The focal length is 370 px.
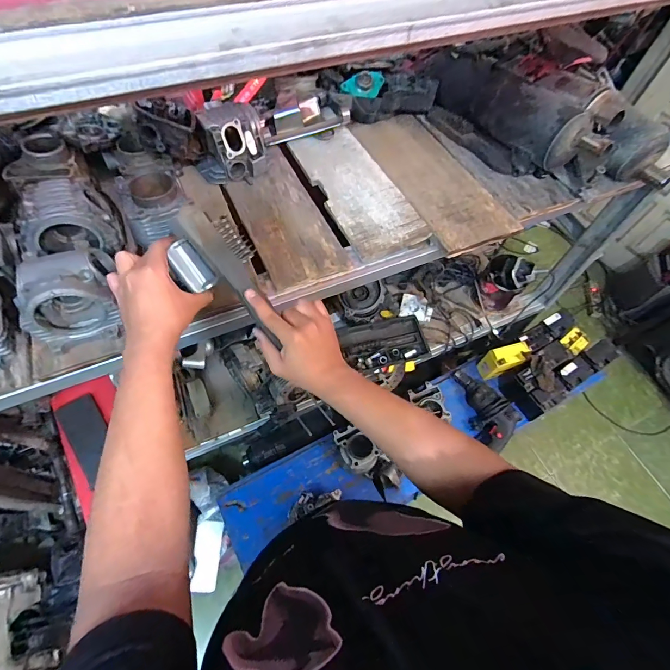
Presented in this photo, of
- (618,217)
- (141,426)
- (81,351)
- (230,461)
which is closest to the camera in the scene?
(141,426)

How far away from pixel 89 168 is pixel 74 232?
6.90 inches

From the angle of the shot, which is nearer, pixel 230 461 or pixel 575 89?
pixel 575 89

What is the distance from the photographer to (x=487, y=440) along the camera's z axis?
106.8 centimetres

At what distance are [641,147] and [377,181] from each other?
19.92 inches

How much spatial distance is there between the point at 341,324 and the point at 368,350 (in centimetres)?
13.0

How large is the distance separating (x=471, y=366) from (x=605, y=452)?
805 mm

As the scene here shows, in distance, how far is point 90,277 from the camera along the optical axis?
498mm

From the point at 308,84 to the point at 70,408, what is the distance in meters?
0.994

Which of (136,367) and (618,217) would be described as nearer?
(136,367)

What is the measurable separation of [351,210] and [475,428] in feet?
2.453

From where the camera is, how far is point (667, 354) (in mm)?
1570

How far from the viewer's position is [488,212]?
72.9cm

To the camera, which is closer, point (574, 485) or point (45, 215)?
point (45, 215)

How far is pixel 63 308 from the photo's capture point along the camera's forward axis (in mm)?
519

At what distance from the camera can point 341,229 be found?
0.710m

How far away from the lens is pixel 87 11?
0.847 ft

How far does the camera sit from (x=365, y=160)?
0.794 m

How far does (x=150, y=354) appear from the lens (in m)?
0.422

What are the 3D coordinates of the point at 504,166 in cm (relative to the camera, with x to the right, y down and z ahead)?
(35.8, -35.7, 79.0)

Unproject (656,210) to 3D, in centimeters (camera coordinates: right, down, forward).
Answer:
(142.5, -55.1, 165.7)

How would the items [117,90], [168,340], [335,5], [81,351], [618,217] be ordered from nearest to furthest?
[117,90] < [335,5] < [168,340] < [81,351] < [618,217]

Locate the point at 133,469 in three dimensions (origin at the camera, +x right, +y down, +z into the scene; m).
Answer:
(-0.194, 0.129, 0.360)
